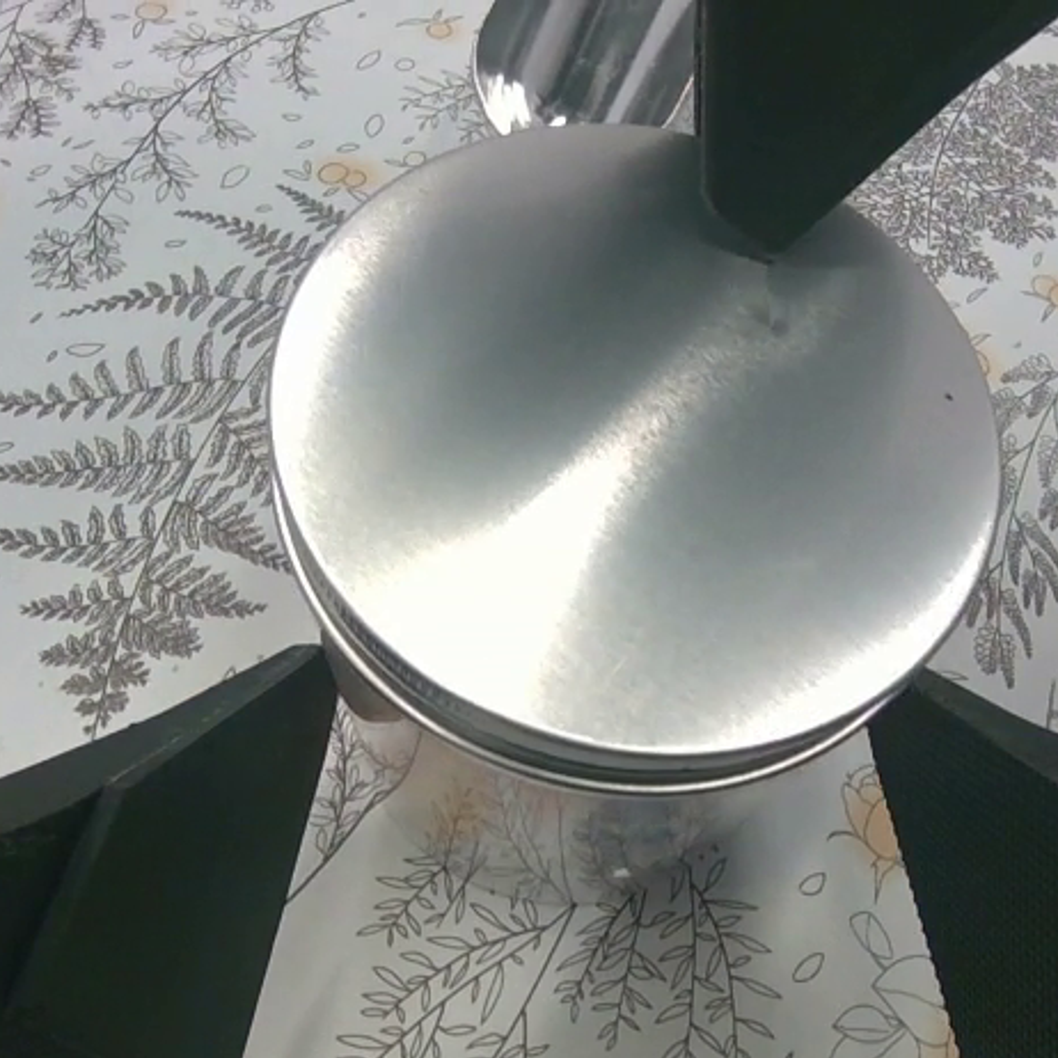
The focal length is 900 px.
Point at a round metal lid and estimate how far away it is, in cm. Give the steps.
Pixel: (637, 498)
Edge pixels: (290, 309), (956, 614)
Span in pixels = sqrt((956 - 290)^2 + (614 - 309)^2) = 733 px
Real span ≈ 7.8 cm
Depth = focal length * real span / span in pixels = 900 * 7.8 / 733 = 9.6 cm
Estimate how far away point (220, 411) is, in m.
0.212
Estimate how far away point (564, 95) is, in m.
0.249
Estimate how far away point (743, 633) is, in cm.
8.8
